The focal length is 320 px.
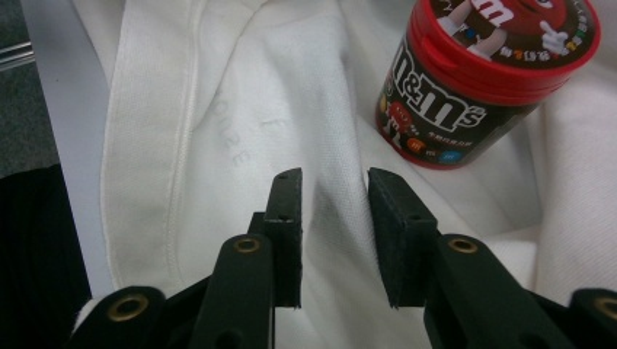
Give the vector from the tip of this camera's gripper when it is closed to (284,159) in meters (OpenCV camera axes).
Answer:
(-0.020, -0.013, 0.034)

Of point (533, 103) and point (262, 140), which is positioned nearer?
point (533, 103)

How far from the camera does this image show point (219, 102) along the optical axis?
0.169 metres

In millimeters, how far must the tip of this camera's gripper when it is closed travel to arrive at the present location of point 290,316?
50

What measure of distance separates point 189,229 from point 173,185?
0.068 ft

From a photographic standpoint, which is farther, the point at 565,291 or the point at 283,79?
the point at 283,79

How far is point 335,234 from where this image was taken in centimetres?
10.2

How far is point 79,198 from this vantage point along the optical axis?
15.6 cm

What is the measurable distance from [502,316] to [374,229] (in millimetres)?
44

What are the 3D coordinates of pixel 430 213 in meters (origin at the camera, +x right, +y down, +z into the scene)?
(0.029, 0.009, 0.075)

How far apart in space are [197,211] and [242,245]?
81 millimetres

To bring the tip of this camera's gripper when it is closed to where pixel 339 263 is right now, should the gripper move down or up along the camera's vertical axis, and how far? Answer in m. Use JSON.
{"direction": "down", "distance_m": 0.023}

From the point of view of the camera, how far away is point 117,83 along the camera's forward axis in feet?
0.456

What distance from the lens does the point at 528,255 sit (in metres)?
0.132

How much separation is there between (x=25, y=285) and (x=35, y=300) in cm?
1.3

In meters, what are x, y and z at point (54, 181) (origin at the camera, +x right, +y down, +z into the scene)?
(-0.220, 0.006, 0.273)

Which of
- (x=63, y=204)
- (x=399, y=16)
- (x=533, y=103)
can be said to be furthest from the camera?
(x=63, y=204)

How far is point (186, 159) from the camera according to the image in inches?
5.94

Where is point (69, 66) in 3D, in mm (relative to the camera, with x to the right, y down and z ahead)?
(-142, -64, 187)

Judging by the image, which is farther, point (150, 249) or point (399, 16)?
point (399, 16)

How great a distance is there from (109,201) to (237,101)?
0.077 m

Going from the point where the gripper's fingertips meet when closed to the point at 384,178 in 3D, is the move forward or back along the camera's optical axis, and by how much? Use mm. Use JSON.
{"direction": "back", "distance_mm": 18}

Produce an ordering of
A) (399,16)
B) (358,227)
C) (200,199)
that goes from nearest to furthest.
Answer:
(358,227), (200,199), (399,16)

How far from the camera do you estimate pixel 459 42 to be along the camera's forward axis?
106mm

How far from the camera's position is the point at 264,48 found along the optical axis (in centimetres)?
16.9

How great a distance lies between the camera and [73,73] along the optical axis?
0.185 metres

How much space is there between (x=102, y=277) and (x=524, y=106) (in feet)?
0.613
